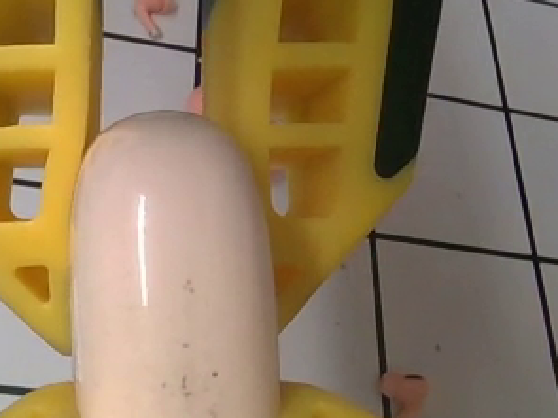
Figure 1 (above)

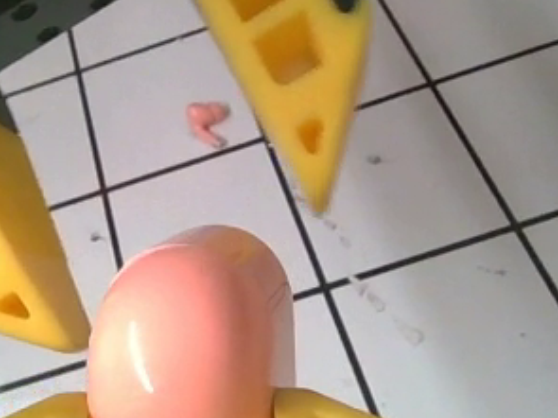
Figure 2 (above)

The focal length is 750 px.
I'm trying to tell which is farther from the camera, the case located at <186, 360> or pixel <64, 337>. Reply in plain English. Pixel <64, 337> is more distant.
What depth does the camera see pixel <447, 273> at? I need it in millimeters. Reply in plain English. That's 387 millimetres.
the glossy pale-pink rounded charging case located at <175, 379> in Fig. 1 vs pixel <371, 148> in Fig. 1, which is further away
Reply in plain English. The more distant is pixel <371, 148> in Fig. 1.
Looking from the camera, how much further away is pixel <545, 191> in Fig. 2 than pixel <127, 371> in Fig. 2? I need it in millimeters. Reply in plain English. 325 millimetres.
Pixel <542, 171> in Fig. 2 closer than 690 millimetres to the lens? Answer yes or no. yes
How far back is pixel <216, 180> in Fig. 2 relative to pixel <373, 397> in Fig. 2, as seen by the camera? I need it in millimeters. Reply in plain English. 68 millimetres more distance.
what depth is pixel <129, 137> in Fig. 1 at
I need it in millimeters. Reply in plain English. Roughly 84 millimetres from the viewpoint.
